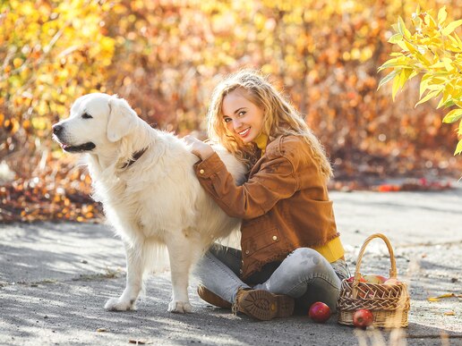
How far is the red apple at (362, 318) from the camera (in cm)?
737.5
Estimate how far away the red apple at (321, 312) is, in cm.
771.9
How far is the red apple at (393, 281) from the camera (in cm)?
758.6
